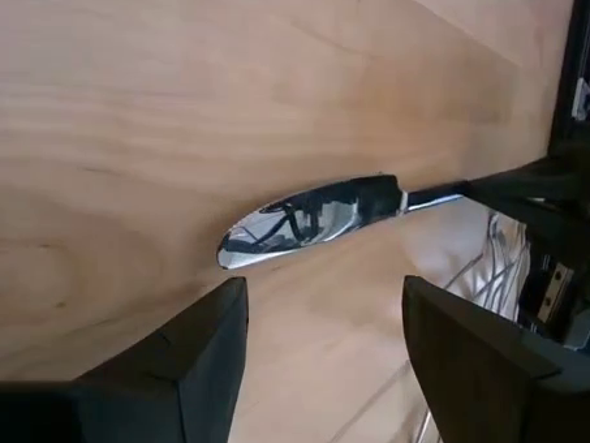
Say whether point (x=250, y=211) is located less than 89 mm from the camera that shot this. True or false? False.
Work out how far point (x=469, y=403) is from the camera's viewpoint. Around 76 mm.
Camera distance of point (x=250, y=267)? Around 123 mm.
